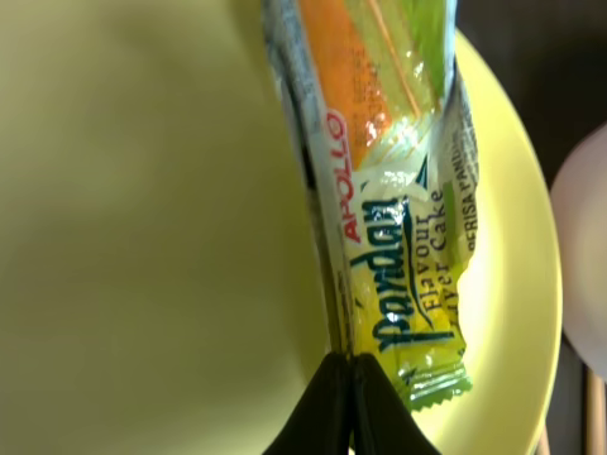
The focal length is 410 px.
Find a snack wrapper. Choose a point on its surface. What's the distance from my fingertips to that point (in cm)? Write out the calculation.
Where the fingertips would meet: at (340, 373), depth ~ 9.5 cm
Snack wrapper: at (359, 51), depth ~ 9.4 cm
Forward = object depth - fingertip depth = 9.4 - 9.5 = -0.1 cm
Right of the fingertips ~ 0.4 cm
Down from the fingertips ~ -7.4 cm
Distance = sqrt(forward**2 + right**2 + down**2) = sqrt((-0.1)**2 + 0.4**2 + (-7.4)**2) = 7.4 cm
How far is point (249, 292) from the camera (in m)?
0.114
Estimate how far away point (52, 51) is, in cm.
10.2
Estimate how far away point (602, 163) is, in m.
0.119
